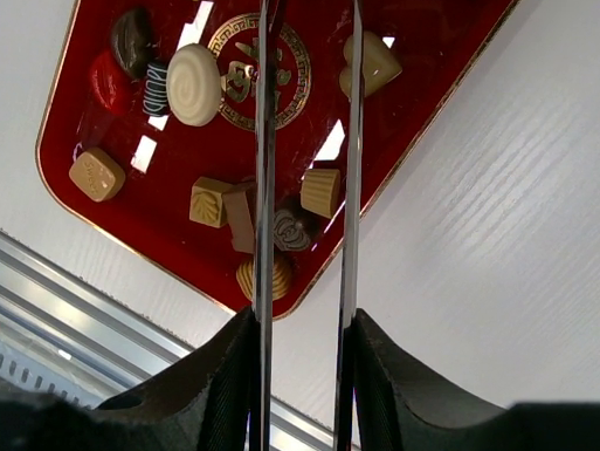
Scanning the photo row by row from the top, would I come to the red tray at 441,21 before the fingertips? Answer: Yes
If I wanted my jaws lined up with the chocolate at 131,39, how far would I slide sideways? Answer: Left: 84 mm
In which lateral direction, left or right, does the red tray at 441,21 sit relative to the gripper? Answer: Right
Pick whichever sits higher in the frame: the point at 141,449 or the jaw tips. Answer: The jaw tips
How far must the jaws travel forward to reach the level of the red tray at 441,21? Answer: 126 mm
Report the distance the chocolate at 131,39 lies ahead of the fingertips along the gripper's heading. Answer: 139 mm
